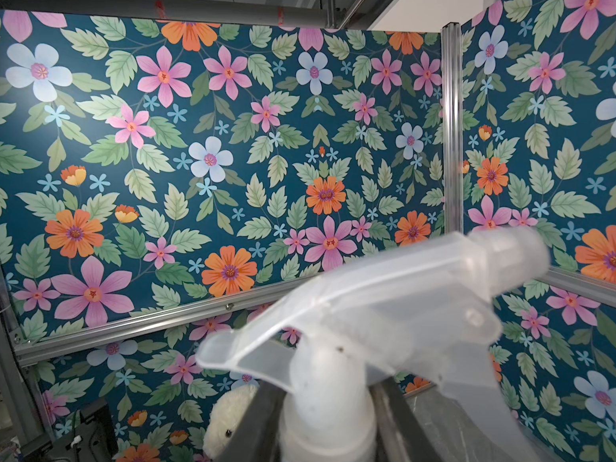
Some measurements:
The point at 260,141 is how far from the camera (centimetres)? 59.0 cm.
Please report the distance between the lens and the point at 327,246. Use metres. 0.675 m.
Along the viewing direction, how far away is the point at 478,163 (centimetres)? 64.9 cm.
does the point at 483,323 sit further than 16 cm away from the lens Nope.
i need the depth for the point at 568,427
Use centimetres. 55.3 cm.
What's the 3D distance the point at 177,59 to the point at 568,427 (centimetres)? 107.2 cm.
